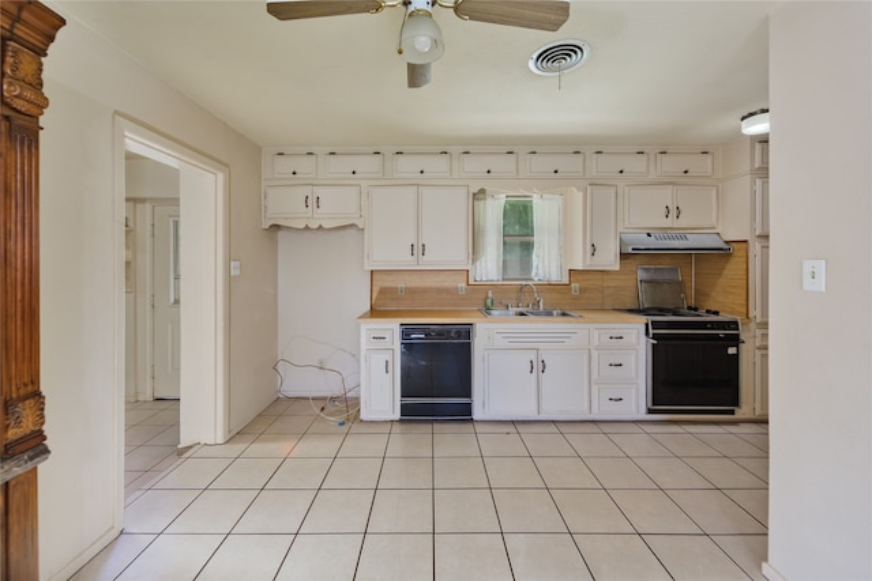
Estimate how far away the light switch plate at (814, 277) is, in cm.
146.9
